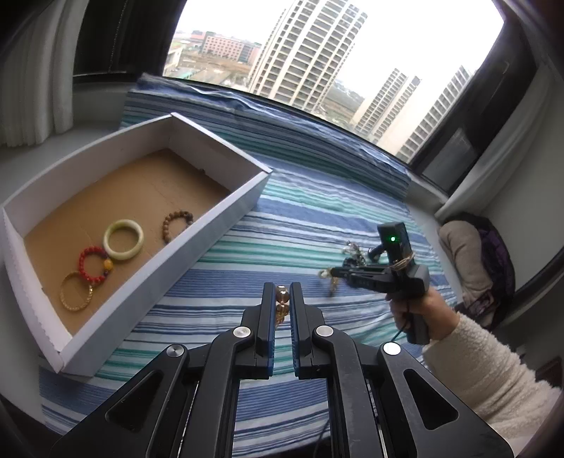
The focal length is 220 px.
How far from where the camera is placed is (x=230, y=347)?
6.5 cm

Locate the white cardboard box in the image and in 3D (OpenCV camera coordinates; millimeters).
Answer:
(225, 211), at (-86, -35, 337)

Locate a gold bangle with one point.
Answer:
(75, 290)

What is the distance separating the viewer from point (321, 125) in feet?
2.396

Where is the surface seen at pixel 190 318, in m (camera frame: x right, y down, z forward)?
(-0.137, 0.130, 0.294)

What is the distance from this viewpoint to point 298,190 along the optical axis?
0.623 m

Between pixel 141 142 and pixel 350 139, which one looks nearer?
pixel 141 142

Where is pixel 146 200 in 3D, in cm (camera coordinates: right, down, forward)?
(-27.4, -6.7, 38.2)

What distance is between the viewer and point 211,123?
567mm

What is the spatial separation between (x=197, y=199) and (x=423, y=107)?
110.4 centimetres

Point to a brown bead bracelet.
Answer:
(176, 223)

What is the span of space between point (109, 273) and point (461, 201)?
1.597 metres

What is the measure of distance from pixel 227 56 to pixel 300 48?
257 millimetres

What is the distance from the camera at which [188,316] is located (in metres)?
0.294

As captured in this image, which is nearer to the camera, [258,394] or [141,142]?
[258,394]

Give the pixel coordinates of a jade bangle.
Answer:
[123, 240]

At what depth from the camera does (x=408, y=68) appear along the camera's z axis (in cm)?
61.7

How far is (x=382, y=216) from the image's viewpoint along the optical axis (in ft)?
2.495

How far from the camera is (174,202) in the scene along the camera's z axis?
0.411m

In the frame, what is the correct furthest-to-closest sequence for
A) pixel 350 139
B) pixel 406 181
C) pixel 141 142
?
pixel 406 181, pixel 350 139, pixel 141 142

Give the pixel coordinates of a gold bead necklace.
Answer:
(281,302)

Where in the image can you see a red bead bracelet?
[93, 264]

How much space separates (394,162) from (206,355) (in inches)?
42.79
